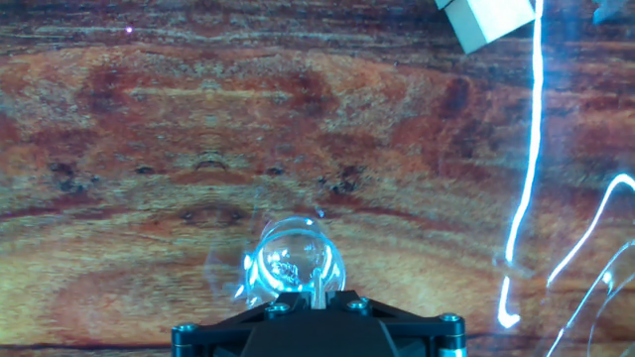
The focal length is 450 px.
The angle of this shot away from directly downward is 5°.
